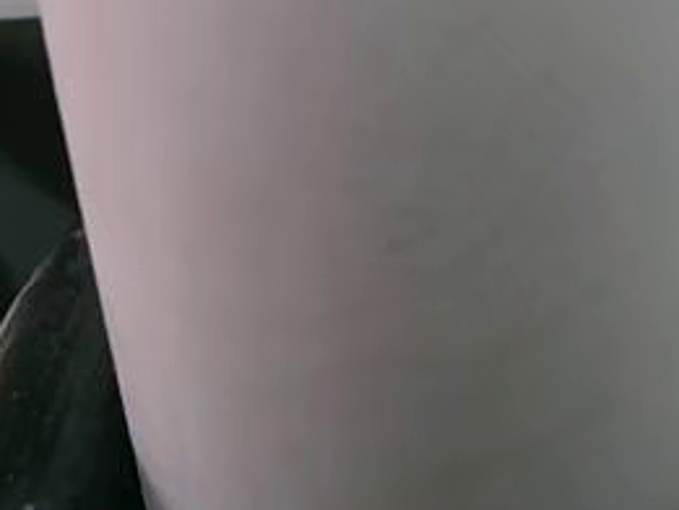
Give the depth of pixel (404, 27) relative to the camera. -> ~1.9 in.
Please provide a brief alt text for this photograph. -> Blurry close-up of a pale surface
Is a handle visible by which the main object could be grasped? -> No, no handle is visible.
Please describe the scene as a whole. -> A smooth, pale surface fills most of the view, shading from pinkish on the left to greyish on the right. Along the left edge there is a dark area containing a blackish object with a curved outline. The image is blurry, so the identity of the pale surface is unclear.
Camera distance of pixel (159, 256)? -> ~2.2 in.
